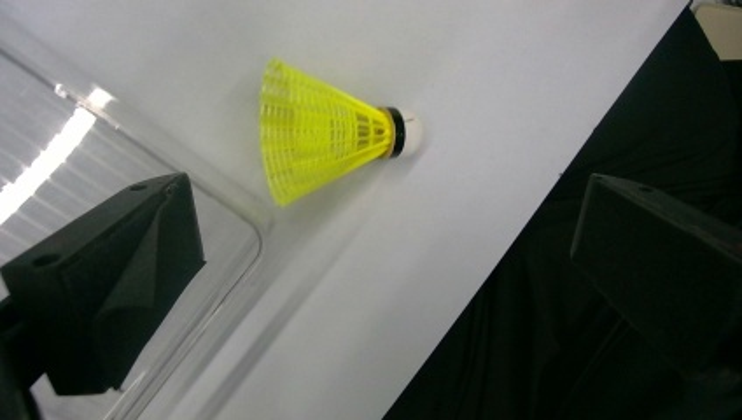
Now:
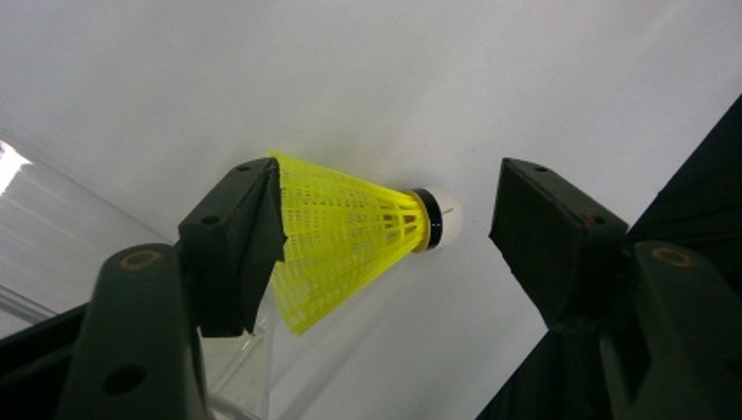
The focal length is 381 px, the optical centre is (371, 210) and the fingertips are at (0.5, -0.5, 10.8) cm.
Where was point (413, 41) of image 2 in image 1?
out of view
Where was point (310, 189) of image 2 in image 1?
[304, 97]
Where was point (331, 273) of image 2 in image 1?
[311, 166]
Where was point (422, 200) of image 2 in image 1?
[392, 117]
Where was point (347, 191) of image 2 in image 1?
[332, 103]
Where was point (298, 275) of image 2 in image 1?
[286, 162]
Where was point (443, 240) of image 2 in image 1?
[405, 149]
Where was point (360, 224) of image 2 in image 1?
[338, 131]
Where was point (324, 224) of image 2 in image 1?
[311, 127]
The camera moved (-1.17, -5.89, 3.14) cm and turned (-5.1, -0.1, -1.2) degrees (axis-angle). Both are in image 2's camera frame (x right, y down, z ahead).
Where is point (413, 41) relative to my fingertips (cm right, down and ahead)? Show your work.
Match in image 1: out of view, so can't triangulate
Depth ≈ 15.9 cm
Right of the camera = (x - centre x) · depth / focal length = (413 - 371) · 15.9 / 381 = 1.8 cm
Down from the camera = (y - centre y) · depth / focal length = (41 - 210) · 15.9 / 381 = -7.1 cm
From the fingertips = (right, down, depth) - fingertips = (1.8, -7.1, 15.9) - (0.5, -0.5, 10.8) = (1.3, -6.6, 5.1) cm
Between the fingers? no
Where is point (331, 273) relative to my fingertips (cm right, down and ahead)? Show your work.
Match in image 1: (311, 166)
Lens distortion: small
Without the rotation = (311, 166) rotated by (5.1, 0.1, 1.2) degrees = (312, 130)
Parallax in y = 130 - 273 = -143 px
Pixels from centre = 130 - 210 = -80 px
Depth = (focal length · move down - pixels from centre · move ahead) / parallax = (381 · (-5.89) - (-80) · 3.14) / (-143) = (-2244.09 - (-251.2)) / (-143) = -1992.89 / (-143) = 13.9 cm
Right of the camera = (x - centre x) · depth / focal length = (331 - 371) · 13.9 / 381 = -1.5 cm
Down from the camera = (y - centre y) · depth / focal length = (273 - 210) · 13.9 / 381 = 2.3 cm
From the fingertips = (right, down, depth) - fingertips = (-1.5, 2.3, 13.9) - (0.5, -0.5, 10.8) = (-2.0, 2.8, 3.1) cm
Between the fingers? no
